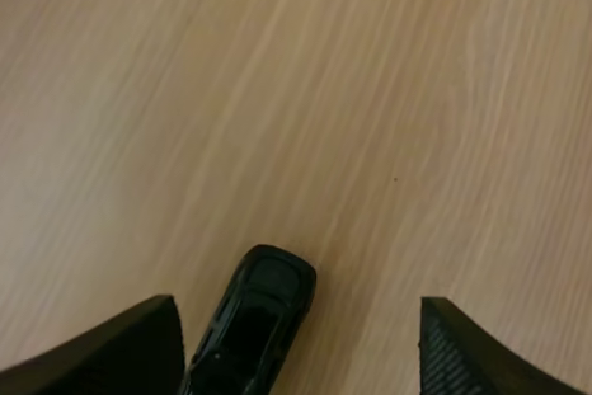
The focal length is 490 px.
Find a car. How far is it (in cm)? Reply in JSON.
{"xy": [233, 372], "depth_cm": 15.5}
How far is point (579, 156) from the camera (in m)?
0.204
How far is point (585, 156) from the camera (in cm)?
20.4
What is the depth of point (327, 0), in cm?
20.0
